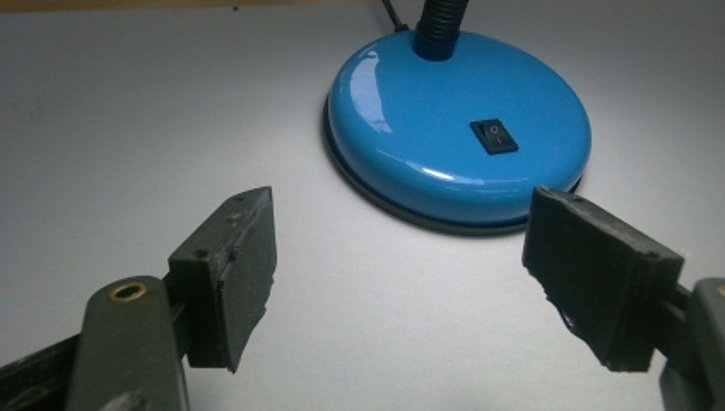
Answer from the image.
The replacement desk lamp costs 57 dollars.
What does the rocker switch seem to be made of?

Black plastic

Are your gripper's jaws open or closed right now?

Open

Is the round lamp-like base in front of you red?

No, it's blue.

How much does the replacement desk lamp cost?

The replacement desk lamp costs 57 dollars.

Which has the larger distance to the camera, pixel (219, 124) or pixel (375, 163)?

Pixel (219, 124).

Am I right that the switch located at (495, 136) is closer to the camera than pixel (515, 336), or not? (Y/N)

N.

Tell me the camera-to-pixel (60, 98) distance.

20.5 cm.

